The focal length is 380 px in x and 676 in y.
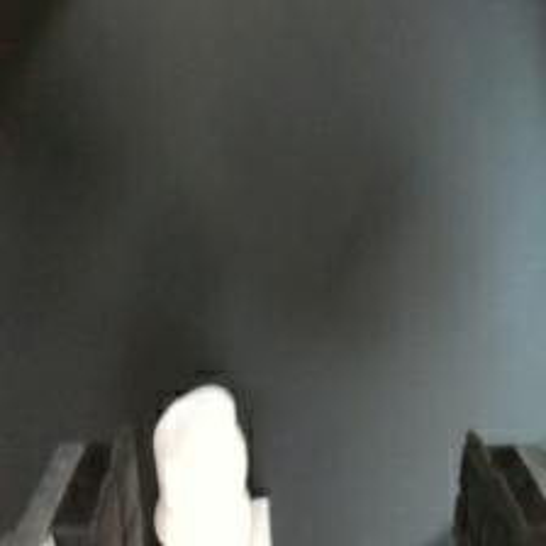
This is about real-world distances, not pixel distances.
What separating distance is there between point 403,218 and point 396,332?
1.9cm

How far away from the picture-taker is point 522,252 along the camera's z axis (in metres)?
0.106

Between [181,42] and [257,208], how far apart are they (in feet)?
0.101

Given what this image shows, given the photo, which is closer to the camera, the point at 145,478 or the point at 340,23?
the point at 340,23

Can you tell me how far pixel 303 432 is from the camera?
0.388 feet

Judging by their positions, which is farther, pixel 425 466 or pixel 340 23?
pixel 425 466

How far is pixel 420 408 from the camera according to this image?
11.6 cm

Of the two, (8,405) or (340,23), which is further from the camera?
(8,405)

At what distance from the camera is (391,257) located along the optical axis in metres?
0.108

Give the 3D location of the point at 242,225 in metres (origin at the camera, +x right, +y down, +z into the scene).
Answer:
(-0.010, -0.007, 0.107)

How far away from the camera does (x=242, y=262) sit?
109 mm

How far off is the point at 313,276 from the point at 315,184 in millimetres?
15

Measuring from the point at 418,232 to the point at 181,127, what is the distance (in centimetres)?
6.6

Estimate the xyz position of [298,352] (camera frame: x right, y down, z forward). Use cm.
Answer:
(0.6, 1.4, 11.4)

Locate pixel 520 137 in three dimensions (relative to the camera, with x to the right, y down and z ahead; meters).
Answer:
(0.064, -0.019, 0.101)

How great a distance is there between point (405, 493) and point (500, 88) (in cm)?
7.1

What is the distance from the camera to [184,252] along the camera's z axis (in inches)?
4.30

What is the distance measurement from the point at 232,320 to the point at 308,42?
0.158ft

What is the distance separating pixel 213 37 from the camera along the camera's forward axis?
0.323ft

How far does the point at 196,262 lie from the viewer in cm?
11.0

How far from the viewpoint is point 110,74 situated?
0.331 feet
